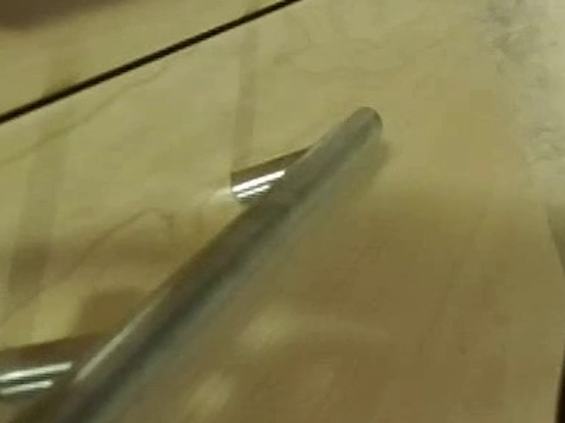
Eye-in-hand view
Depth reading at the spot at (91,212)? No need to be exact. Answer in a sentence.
The camera sees the spot at (91,212) at a depth of 0.24 m.
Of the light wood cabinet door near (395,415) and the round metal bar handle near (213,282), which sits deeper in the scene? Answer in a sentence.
Between the light wood cabinet door near (395,415) and the round metal bar handle near (213,282), the more distant from the lens is the light wood cabinet door.
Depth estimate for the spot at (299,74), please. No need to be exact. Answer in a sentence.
The spot at (299,74) lies at roughly 0.38 m from the camera.
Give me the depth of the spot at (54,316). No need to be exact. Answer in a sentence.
The spot at (54,316) has a depth from the camera of 0.21 m.
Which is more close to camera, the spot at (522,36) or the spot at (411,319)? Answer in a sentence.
Out of the spot at (522,36) and the spot at (411,319), closest to the camera is the spot at (411,319).
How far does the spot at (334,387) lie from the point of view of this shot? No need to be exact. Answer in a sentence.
The camera depth at the spot at (334,387) is 0.34 m.
